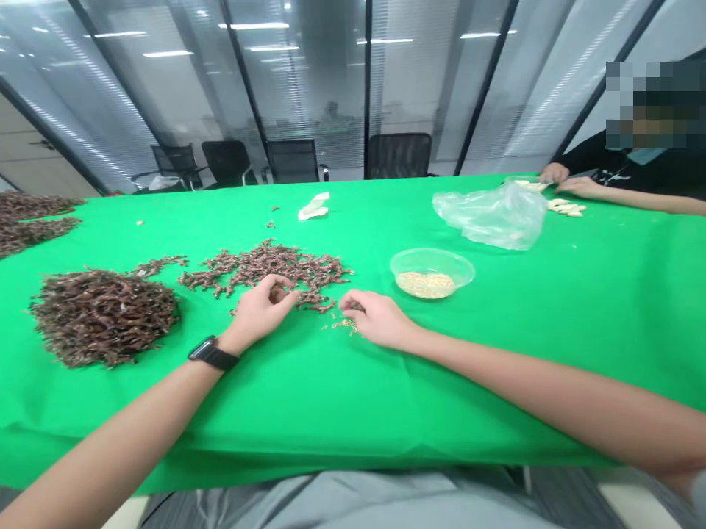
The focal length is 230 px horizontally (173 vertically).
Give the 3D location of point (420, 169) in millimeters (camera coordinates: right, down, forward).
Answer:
(452, -858, 1610)

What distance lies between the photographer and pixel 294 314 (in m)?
0.398

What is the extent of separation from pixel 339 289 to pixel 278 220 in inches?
17.25

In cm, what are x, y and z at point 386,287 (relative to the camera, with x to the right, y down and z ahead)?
(6.2, 5.8, 45.0)

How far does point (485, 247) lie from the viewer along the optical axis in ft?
1.854

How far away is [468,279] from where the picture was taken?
416mm

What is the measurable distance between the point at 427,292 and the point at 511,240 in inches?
11.66

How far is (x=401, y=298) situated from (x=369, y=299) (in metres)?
0.101

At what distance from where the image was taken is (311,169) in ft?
7.644

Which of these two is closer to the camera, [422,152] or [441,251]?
[441,251]

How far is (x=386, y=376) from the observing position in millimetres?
307

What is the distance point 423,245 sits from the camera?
23.70 inches

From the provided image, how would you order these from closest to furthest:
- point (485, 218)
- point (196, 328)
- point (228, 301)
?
1. point (196, 328)
2. point (228, 301)
3. point (485, 218)

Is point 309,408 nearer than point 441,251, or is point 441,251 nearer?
point 309,408

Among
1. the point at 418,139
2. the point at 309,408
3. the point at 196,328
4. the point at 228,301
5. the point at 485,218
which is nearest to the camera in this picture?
the point at 309,408

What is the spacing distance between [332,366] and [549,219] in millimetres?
772

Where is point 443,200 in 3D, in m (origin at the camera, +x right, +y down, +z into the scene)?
(0.229, -0.219, 0.609)

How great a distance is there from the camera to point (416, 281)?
17.70 inches

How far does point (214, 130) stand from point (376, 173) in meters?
3.386

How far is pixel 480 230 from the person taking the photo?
1.839ft

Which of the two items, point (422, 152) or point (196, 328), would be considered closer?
point (196, 328)

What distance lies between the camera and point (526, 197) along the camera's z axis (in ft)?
1.844

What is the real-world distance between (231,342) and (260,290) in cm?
9.9
